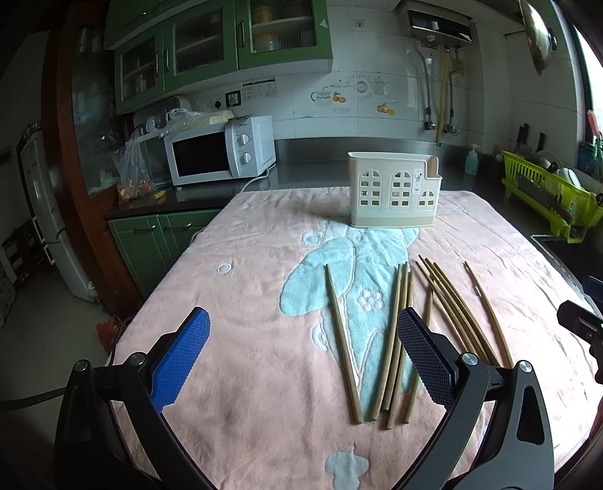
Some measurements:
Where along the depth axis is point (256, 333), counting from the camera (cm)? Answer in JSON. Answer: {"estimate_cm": 25.9}
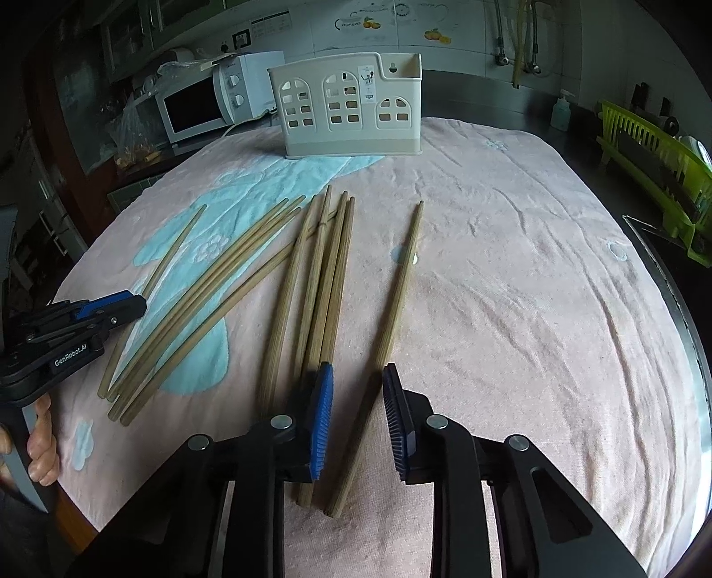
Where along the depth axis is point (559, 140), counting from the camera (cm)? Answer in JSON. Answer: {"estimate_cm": 55.3}
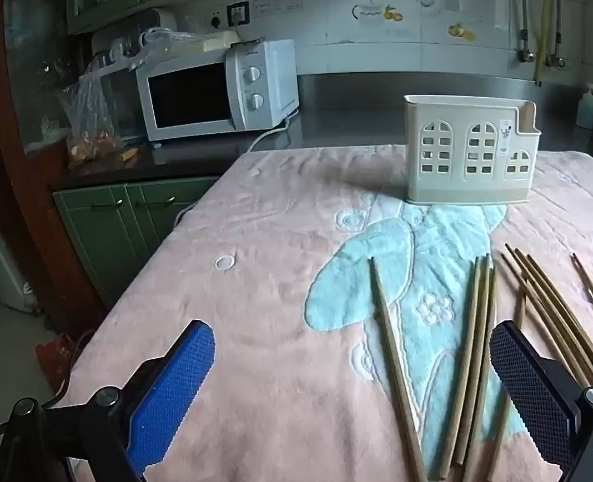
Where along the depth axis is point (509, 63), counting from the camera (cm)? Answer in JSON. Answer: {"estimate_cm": 92.9}
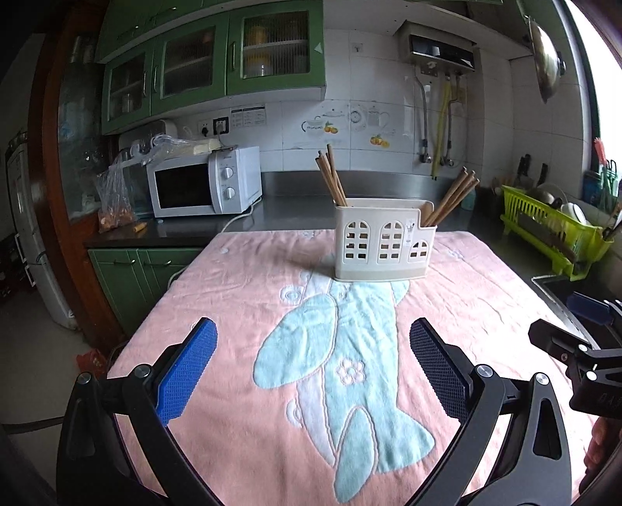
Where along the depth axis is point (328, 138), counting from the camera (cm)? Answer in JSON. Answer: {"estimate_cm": 107.2}
